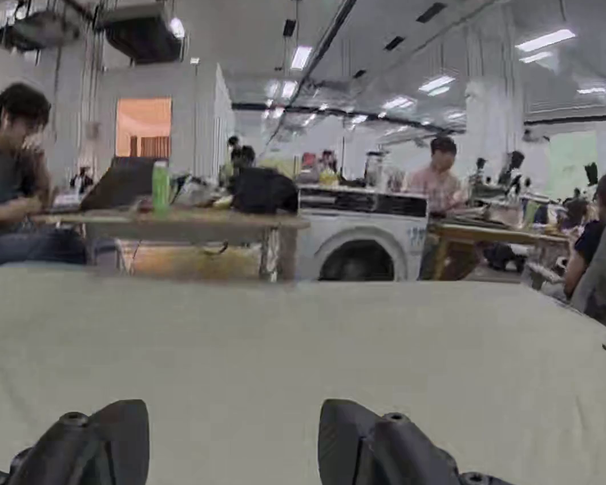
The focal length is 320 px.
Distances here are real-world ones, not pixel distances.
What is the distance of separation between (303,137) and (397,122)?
270.0 centimetres

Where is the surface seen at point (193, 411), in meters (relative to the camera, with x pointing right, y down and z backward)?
(-0.133, 0.219, -0.363)

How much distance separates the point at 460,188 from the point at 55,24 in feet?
19.09

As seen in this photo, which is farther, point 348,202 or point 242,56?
point 242,56

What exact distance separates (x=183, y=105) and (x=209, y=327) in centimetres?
594.3

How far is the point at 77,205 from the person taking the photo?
0.93m

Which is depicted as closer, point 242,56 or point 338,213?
point 338,213

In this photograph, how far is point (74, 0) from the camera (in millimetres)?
3012

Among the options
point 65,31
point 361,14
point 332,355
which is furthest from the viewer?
point 361,14

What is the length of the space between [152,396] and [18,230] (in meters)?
1.17

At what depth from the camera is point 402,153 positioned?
8.08 m

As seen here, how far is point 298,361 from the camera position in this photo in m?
0.53

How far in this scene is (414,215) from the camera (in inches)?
54.18

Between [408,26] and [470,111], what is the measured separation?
2.89 m

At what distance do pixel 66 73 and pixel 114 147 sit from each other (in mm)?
1752

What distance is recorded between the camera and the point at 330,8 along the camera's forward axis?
21.090ft

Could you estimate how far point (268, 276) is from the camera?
1370mm

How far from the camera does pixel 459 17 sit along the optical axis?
18.934 feet

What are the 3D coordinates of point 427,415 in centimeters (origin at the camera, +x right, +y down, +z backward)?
(19.0, 23.9, -40.9)

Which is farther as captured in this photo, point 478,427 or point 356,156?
point 356,156

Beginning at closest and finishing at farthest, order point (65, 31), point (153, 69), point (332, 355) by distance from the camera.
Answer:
1. point (332, 355)
2. point (65, 31)
3. point (153, 69)

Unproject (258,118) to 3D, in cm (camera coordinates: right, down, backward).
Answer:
(-99.0, -304.9, -761.1)

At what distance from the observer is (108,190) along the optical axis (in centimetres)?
100.9
